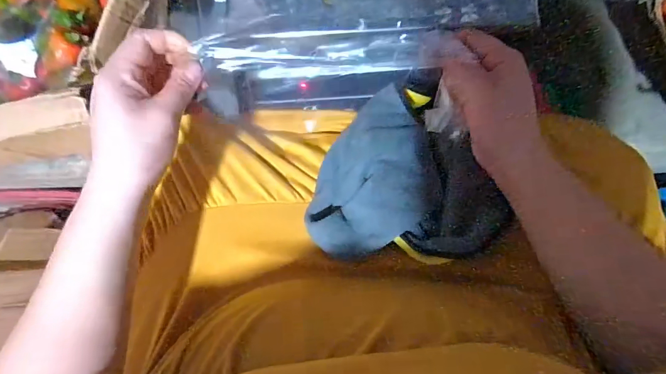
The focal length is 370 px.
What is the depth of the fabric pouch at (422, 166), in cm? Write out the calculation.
Edges: (381, 89), (468, 257)
Actual size ≈ 19.0 cm
Size in pixels = √((468 − 381)² + (257 − 89)²) = 189 px
Distance from the camera = focal length × actual size / size in pixels = 370 × 19.0 / 189 = 37.2 cm
